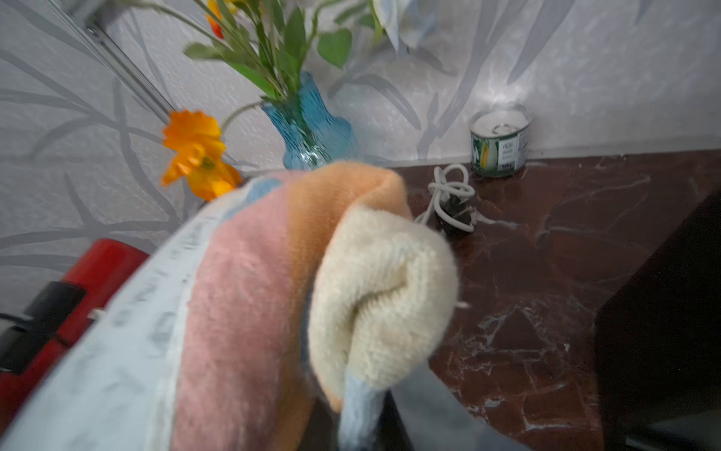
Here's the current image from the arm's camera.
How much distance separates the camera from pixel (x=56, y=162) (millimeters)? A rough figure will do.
Close to 499 mm.
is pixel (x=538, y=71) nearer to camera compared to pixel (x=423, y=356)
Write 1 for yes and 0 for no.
0
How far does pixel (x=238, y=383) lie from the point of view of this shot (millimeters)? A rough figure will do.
The camera is 67 mm from pixel (x=238, y=383).
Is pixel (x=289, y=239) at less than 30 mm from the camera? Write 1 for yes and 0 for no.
0
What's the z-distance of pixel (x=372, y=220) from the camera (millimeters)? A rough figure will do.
I'd estimate 67 mm.
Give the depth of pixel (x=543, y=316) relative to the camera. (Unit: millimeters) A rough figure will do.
Estimated at 256 mm.
